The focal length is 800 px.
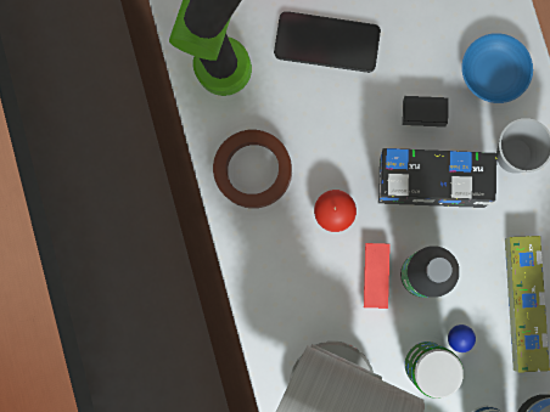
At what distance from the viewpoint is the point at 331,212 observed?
3.663ft

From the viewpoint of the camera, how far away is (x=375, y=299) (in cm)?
112.9

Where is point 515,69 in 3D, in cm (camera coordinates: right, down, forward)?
(35.7, -20.4, 117.0)

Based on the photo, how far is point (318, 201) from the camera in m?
1.134

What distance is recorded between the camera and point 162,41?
1.221m

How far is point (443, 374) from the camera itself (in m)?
0.993

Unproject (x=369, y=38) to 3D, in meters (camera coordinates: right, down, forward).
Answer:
(0.140, -0.250, 1.189)

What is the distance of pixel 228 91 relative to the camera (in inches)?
46.46

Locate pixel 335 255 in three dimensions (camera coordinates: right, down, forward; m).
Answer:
(0.088, 0.072, 1.165)

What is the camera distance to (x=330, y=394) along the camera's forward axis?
0.579m

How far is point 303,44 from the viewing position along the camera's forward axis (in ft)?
3.923

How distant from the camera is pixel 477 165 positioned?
107.0 cm
